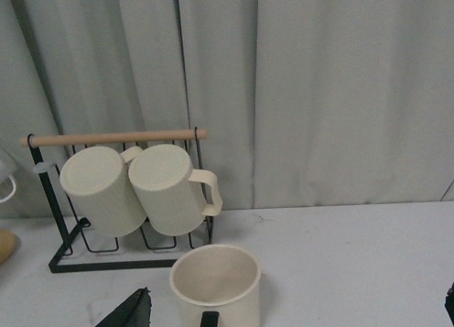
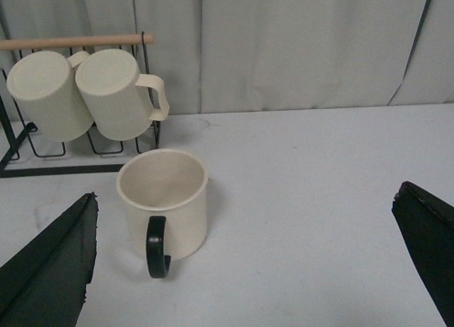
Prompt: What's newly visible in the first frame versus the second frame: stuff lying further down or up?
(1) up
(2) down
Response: 1

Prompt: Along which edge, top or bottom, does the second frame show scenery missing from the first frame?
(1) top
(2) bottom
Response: 2

